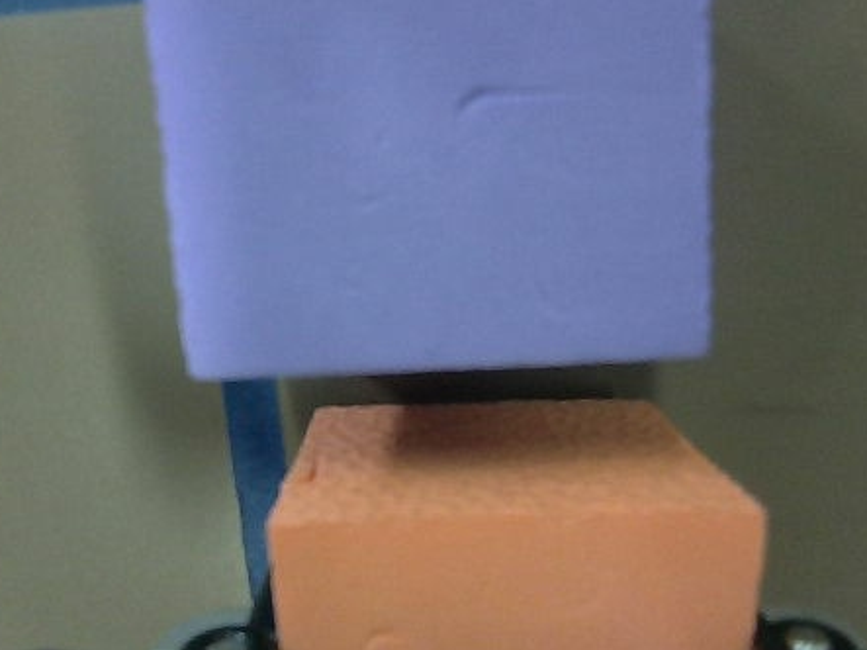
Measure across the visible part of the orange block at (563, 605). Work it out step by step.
True size ≈ 5.5 cm
Endpoints: (276, 605), (756, 605)
Apparent size = 756 - 276 = 480 px
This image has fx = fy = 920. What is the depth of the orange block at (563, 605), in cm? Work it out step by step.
Depth = focal length × true size / apparent size = 920 × 5.5 / 480 = 10.5 cm
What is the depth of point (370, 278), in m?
0.10
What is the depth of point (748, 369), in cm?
16.6
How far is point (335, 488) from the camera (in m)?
0.11
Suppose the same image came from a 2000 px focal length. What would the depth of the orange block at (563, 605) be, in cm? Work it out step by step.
Depth = focal length × true size / apparent size = 2000 × 5.5 / 480 = 22.9 cm
